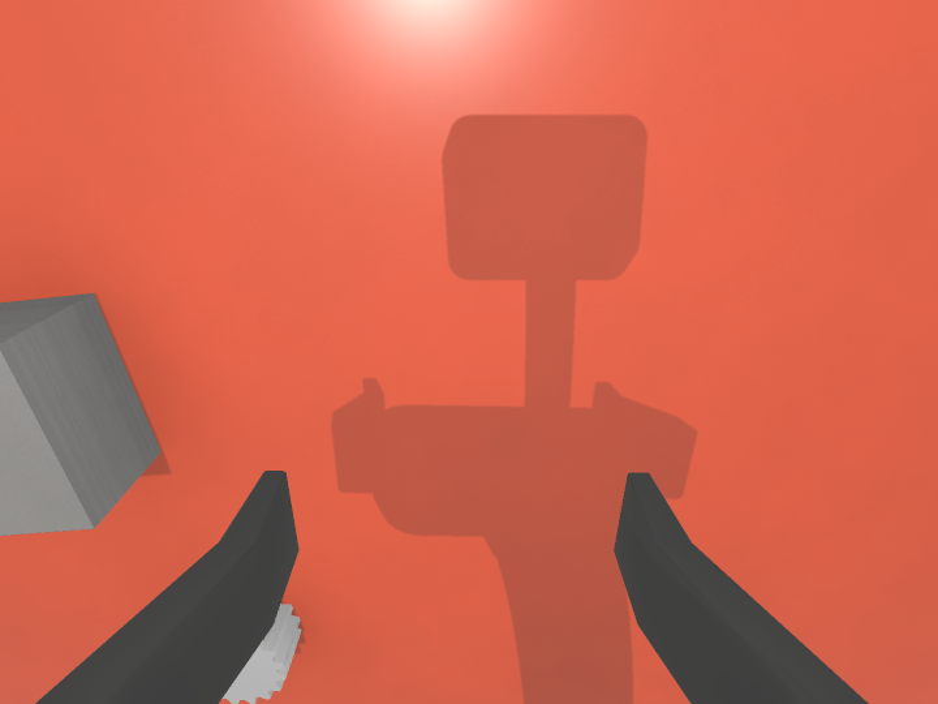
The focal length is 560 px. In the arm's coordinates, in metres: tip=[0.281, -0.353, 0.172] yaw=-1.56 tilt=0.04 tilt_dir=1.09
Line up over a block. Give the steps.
Block: at (65, 417)
Where the gripper would land: (466, 363)
Error right in the image ≈ -0.116 m
Error up in the image ≈ -0.004 m
Image right, in the arm's axes = (cos(yaw), sin(yaw)) = (cos(-1.56), sin(-1.56)) = (0.011, -1.000)
Image up, in the arm's axes = (-sin(yaw), cos(yaw)) = (1.000, 0.011)
Move = error right · image right + error up · image up = -0.116 · (0.011, -1.000) + (-0.004) · (1.000, 0.011) = (-0.005, 0.116) m
Goal = tip + move = (0.281, -0.353) + (-0.005, 0.116) = (0.276, -0.237) m
Length of the move = √((-0.005)² + 0.116²) = 0.116 m
Lined up before moving (within 0.02 m)? 0.116 ≥ 0.02, so no
